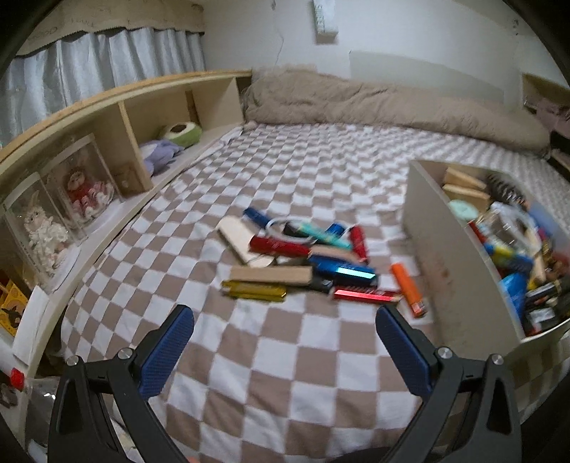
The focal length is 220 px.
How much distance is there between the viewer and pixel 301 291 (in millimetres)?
253

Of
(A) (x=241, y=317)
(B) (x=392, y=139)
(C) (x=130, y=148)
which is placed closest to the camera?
(A) (x=241, y=317)

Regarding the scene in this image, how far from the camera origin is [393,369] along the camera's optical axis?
0.166m

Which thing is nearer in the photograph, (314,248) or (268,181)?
(314,248)

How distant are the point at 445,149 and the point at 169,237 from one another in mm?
920

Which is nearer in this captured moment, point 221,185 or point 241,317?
point 241,317

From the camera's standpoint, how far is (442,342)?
0.176 meters

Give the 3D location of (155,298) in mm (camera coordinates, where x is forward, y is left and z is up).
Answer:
(248, 168, -71)

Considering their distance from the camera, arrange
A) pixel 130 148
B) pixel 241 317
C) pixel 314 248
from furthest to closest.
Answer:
1. pixel 130 148
2. pixel 314 248
3. pixel 241 317

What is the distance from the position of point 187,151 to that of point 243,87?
60.8cm

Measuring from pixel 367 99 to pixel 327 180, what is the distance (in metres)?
0.710

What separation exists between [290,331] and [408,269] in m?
0.182

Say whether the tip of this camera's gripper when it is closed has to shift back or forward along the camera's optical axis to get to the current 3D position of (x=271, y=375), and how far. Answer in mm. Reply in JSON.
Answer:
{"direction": "forward", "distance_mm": 48}

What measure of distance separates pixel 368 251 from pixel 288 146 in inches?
19.79

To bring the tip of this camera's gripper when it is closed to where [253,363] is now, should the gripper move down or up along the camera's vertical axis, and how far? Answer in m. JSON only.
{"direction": "down", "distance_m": 0.080}

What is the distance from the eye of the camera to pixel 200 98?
874 millimetres

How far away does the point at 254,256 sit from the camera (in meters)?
0.282

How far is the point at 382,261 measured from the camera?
0.917 ft

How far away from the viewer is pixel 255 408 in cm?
15.4

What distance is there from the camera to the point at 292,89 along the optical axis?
838mm

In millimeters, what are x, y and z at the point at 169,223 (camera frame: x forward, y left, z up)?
(379, 217, 41)

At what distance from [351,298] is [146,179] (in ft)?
1.694

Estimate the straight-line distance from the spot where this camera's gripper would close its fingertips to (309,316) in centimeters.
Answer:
10.9

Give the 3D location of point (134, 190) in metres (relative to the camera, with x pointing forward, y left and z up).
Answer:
(0.462, 0.385, 0.142)

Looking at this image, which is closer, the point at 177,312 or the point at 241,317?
the point at 177,312

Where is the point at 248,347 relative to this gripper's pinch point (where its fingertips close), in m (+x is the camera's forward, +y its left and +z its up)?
(0.071, 0.034, -0.069)

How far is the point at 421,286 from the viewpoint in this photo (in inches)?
9.50
